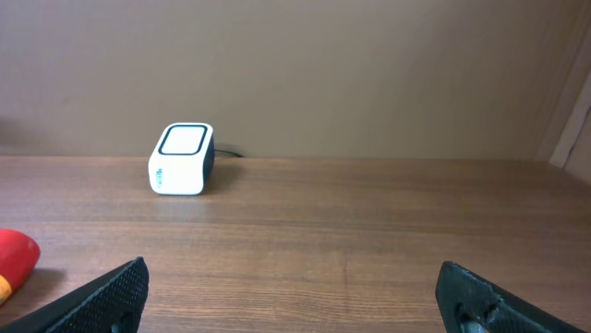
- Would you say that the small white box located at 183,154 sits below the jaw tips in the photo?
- No.
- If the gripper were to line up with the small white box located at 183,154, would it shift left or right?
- Left.
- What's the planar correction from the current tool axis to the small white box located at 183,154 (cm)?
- Left: 18.3 cm and down: 11.6 cm.
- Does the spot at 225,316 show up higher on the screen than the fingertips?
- No.
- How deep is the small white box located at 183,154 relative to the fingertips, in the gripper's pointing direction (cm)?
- 38.2 cm.
